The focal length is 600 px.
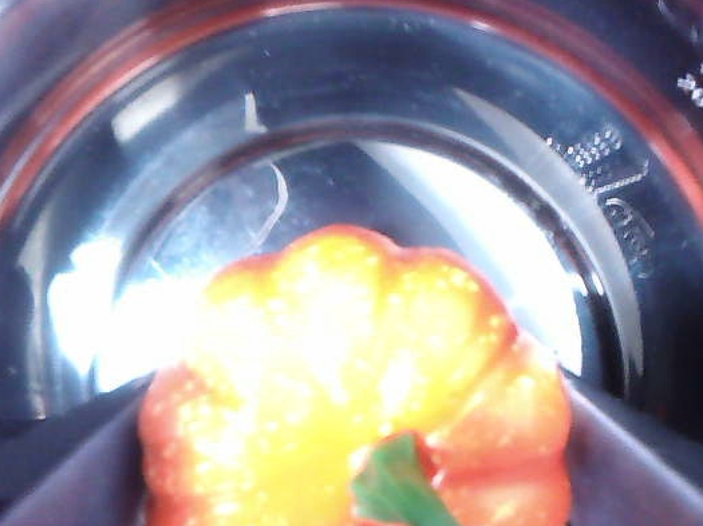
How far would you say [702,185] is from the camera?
137mm

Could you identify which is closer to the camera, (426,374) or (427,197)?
(426,374)

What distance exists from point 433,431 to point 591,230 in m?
0.095

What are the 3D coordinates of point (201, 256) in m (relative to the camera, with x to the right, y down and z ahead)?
(-0.042, -0.002, 0.170)

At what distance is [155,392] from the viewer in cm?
9.8

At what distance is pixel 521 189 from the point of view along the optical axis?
0.555 feet

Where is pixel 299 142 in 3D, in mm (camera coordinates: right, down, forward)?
(-15, -34, 170)

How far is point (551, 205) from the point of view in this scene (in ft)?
0.546

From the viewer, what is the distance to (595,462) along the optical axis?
110mm

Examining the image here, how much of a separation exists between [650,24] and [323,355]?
0.314ft

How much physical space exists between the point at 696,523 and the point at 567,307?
0.091 meters

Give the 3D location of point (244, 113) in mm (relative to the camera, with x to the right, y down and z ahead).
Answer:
(-28, -40, 161)

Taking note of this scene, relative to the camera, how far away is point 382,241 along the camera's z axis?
10.3cm

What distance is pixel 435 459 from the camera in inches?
3.62

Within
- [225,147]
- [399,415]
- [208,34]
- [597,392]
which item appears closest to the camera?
[399,415]

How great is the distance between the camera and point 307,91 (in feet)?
0.520

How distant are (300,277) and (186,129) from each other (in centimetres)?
8.2

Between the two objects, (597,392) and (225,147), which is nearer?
(597,392)

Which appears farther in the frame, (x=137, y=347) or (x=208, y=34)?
(x=137, y=347)

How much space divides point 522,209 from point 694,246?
0.045 metres

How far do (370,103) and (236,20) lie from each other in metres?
0.042

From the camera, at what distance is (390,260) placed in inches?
3.90

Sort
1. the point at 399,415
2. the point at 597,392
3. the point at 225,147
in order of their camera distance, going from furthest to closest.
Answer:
the point at 225,147
the point at 597,392
the point at 399,415
